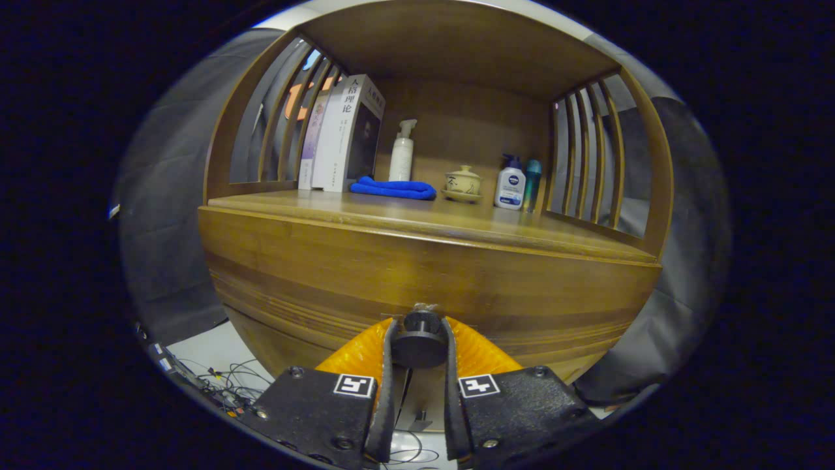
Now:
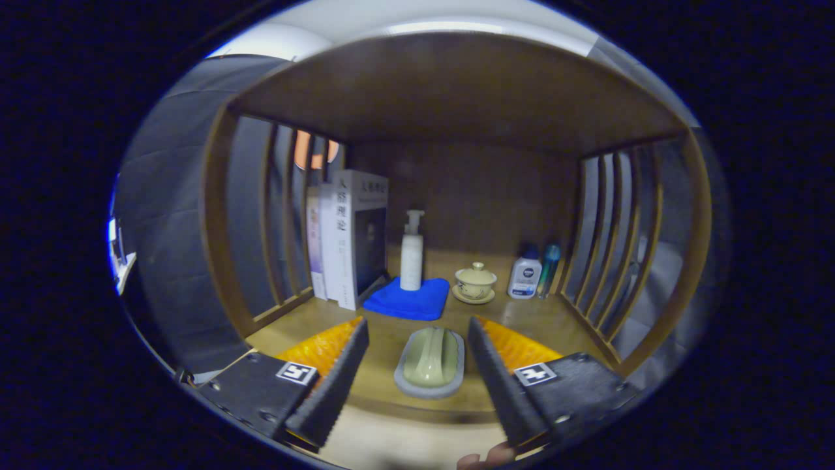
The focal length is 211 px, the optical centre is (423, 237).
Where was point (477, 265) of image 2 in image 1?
[465, 167]
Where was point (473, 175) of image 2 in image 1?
[460, 102]
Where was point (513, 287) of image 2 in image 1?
[500, 195]
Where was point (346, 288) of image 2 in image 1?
[337, 167]
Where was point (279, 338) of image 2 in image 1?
[252, 200]
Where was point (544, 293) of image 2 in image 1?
[530, 208]
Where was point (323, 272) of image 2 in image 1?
[314, 156]
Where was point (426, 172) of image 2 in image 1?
[420, 97]
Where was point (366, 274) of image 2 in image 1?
[356, 168]
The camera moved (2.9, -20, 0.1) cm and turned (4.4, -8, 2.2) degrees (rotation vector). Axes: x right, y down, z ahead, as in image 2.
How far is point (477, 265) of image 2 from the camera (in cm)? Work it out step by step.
In image 1: (465, 167)
Lens distortion: too large to triangulate
Depth by eye ≈ 39.8 cm
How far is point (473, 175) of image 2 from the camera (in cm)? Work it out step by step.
In image 1: (460, 102)
Lens distortion: too large to triangulate
Depth by eye ≈ 40.8 cm
